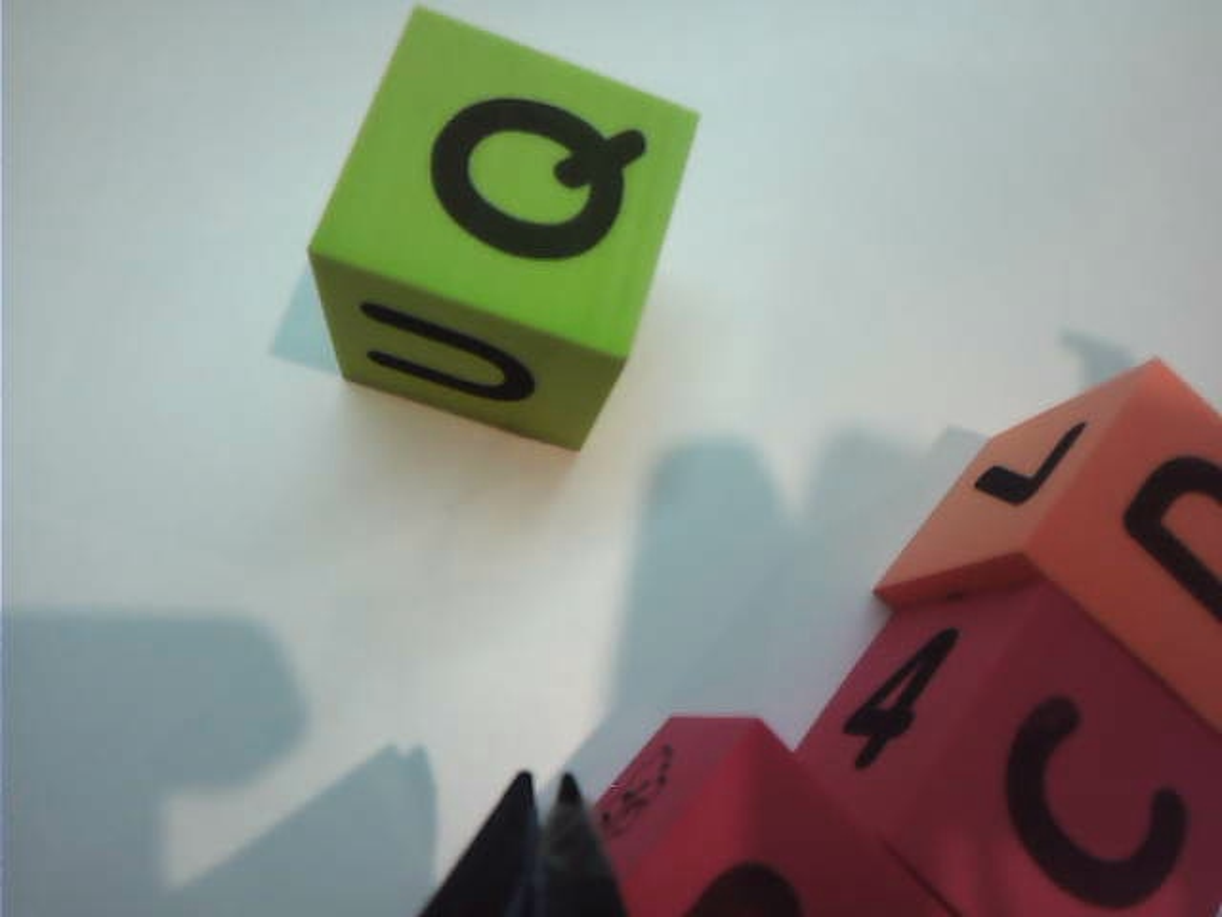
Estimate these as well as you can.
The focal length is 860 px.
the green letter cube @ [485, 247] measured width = 2in.
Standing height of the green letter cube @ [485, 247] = 2in.
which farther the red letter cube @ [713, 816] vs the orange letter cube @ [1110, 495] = The orange letter cube.
